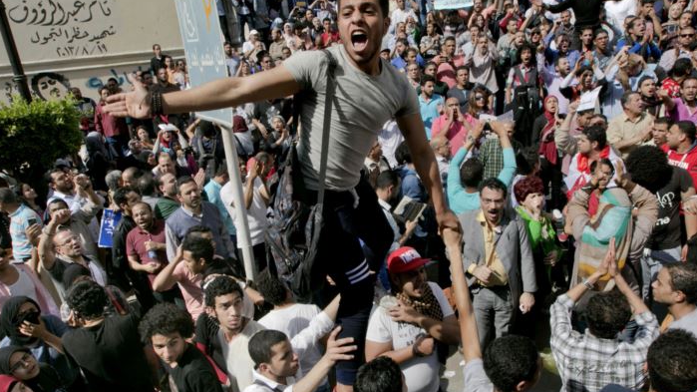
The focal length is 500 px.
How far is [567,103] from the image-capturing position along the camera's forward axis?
7073 millimetres

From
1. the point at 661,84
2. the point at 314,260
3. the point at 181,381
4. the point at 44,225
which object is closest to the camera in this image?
the point at 314,260

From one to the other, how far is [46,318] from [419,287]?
8.82 ft

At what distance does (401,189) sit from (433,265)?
3.18ft

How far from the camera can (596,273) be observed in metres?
3.24

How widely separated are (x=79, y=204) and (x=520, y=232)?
184 inches

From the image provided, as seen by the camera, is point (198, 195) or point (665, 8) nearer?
point (198, 195)

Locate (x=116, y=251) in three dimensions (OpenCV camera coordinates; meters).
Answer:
(-2.34, 0.56, 5.11)

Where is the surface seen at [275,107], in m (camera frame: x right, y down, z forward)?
(-1.26, -1.55, 8.67)

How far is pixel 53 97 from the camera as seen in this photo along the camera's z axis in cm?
1335

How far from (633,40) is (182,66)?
33.9 feet

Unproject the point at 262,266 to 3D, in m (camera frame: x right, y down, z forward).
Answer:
(-0.91, 0.75, 5.36)

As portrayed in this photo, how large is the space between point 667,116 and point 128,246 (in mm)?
6173

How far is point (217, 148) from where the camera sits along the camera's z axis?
688cm

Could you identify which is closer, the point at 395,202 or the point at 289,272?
the point at 289,272

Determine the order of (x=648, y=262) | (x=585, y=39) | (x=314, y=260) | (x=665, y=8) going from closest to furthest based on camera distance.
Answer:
(x=314, y=260) → (x=648, y=262) → (x=585, y=39) → (x=665, y=8)

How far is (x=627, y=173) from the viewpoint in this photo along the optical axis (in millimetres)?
3908

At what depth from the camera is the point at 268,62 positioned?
1064 cm

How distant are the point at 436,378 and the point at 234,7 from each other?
13090 mm

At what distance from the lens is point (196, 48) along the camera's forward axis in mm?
3213

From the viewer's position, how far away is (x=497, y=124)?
3792 millimetres

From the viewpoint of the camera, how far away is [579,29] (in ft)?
29.7

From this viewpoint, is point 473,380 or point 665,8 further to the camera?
point 665,8
